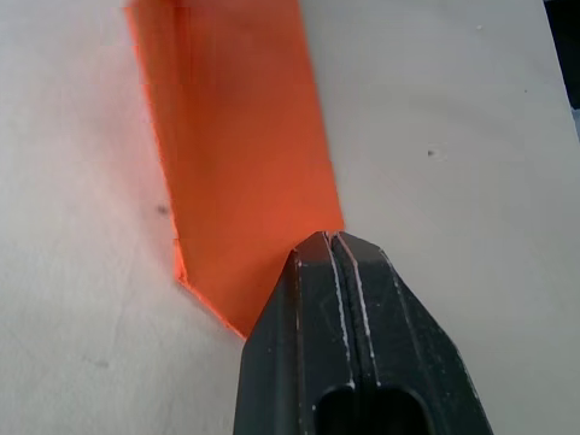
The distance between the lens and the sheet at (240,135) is 11.2 centimeters.
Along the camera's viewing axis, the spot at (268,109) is 11.9 centimeters out.
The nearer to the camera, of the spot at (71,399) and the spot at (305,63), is the spot at (71,399).
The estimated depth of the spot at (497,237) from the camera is 12.1 centimeters.
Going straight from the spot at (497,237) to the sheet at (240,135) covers 7.0 centimeters.
